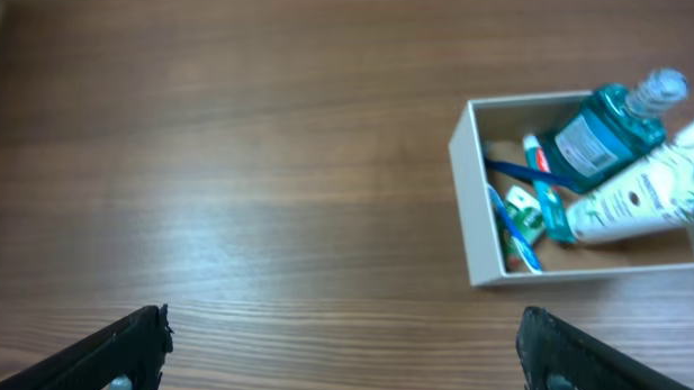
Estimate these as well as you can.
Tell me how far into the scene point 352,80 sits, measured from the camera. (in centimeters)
~52.9 cm
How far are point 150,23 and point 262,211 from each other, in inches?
~15.5 in
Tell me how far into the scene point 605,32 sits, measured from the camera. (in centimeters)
~52.6 cm
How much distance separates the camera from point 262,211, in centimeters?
~47.2 cm
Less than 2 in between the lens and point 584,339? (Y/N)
N
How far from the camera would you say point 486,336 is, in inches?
~15.9 in
